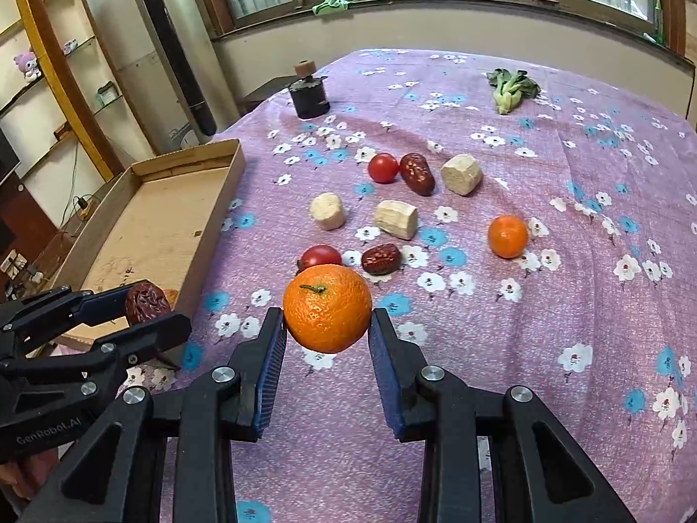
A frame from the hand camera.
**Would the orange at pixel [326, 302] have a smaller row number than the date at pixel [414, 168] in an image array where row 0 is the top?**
no

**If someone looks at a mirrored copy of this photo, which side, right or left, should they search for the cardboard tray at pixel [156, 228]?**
right

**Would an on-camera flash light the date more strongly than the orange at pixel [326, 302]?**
no

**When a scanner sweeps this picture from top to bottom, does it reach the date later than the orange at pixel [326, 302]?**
no

